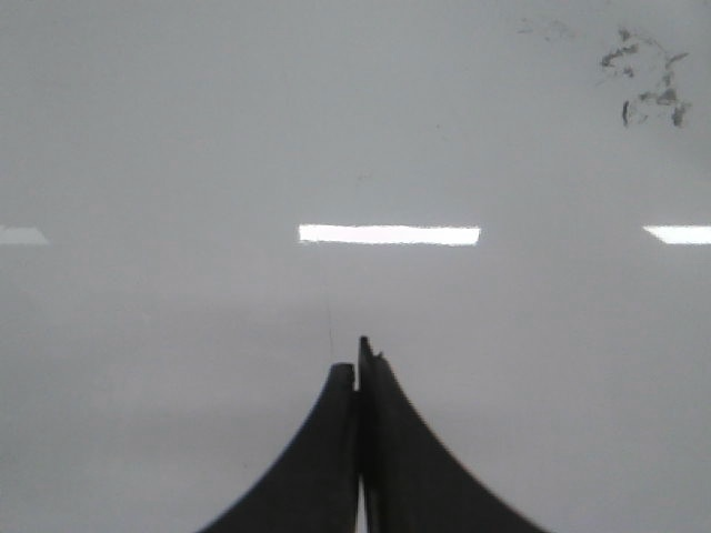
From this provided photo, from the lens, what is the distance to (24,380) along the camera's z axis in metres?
0.319

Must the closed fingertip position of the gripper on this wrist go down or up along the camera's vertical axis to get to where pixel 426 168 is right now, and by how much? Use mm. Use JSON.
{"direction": "up", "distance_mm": 82}

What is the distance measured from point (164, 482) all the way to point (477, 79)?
11.61 inches

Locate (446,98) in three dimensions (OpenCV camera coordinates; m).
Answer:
(0.056, -0.092, 0.325)

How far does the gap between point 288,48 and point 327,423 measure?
0.923ft

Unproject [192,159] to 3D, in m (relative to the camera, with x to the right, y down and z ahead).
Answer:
(-0.093, -0.055, 0.321)

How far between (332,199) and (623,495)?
23.8cm

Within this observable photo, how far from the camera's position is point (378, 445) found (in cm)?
8.4

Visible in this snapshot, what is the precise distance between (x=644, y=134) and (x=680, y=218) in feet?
0.174

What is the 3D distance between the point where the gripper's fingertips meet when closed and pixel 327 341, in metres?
0.201

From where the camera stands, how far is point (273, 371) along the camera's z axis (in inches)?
12.38

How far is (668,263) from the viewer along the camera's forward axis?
1.056 ft

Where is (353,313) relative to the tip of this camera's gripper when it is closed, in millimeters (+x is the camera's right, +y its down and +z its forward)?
(-2, 3, 200)

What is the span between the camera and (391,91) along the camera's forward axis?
1.064 feet

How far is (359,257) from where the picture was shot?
12.53 inches

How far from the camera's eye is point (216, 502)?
311 mm

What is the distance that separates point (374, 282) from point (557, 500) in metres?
0.161

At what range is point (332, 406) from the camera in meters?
0.092

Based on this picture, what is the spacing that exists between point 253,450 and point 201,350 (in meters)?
0.064

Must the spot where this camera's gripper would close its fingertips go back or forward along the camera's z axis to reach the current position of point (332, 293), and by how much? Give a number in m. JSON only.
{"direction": "forward", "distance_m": 0.200}

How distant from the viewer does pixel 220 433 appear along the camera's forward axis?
312 mm

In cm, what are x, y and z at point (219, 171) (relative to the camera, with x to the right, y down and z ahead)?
(-7.7, -4.8, 32.0)
